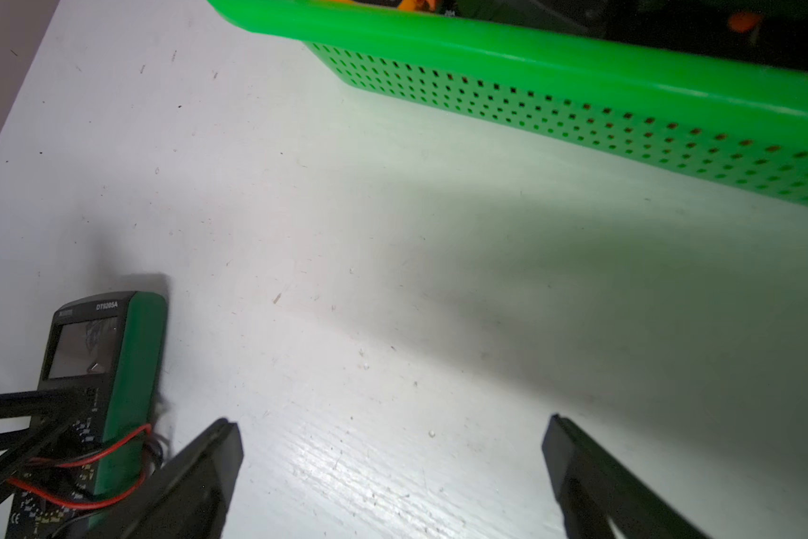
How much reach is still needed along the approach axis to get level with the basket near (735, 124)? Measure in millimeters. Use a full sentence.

The along-axis distance from the fingertips to the basket near (735, 124) works out to 24 millimeters.

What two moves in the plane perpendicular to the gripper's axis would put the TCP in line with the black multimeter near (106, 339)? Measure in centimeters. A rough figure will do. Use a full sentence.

Aligning the claw with the black multimeter near (106, 339) in the gripper's frame takes 20 centimeters left and 6 centimeters down.

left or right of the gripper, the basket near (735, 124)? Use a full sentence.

Aligning the TCP with the basket near (735, 124) requires a shift to the right.

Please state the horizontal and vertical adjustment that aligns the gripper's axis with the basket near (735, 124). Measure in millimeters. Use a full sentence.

The alignment correction needed for the basket near (735, 124) in the gripper's frame is 88 millimeters right and 79 millimeters up.

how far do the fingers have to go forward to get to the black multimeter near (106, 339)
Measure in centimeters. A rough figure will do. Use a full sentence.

The fingertips would come level with the black multimeter near (106, 339) after a forward move of 11 centimeters.

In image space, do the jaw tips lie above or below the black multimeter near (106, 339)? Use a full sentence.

The jaw tips appear below the black multimeter near (106, 339) in the image.

